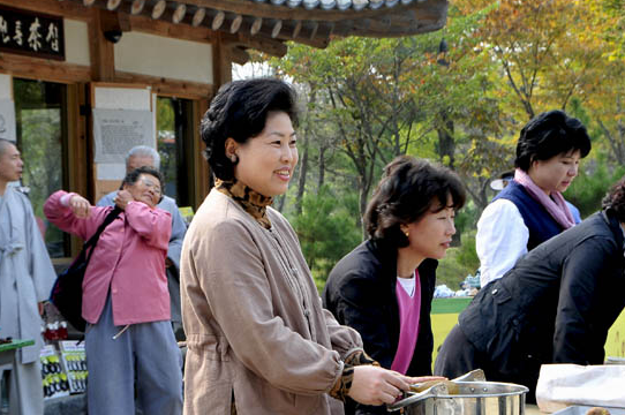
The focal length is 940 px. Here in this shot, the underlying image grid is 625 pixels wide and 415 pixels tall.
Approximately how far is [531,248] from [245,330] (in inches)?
93.9

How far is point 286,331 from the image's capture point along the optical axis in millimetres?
2096

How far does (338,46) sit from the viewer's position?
1591cm

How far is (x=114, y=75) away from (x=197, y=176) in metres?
1.54

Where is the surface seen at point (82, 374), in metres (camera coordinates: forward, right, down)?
(7.42, -1.84, 1.33)

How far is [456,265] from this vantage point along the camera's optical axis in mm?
17772

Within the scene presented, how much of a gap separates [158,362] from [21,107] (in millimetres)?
2481

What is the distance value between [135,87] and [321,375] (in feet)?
19.6

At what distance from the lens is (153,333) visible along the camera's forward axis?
600 centimetres

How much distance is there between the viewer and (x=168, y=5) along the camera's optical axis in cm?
673

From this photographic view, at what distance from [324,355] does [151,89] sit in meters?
6.24

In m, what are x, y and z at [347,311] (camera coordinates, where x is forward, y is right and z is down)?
(2.86, 0.11, 0.32)

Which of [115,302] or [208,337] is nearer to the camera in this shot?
[208,337]

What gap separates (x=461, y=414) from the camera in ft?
6.54

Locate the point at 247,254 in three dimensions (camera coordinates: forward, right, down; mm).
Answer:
(2143, -149, 107)

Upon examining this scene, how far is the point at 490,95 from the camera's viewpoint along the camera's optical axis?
18.9m

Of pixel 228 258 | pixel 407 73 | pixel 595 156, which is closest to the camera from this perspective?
pixel 228 258

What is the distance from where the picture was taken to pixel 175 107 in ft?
28.5

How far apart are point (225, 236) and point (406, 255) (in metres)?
1.08

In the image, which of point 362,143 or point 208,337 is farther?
point 362,143

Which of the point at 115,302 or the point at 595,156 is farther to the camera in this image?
the point at 595,156

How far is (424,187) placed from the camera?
296 centimetres

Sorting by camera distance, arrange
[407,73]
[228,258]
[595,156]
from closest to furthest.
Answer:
[228,258]
[407,73]
[595,156]
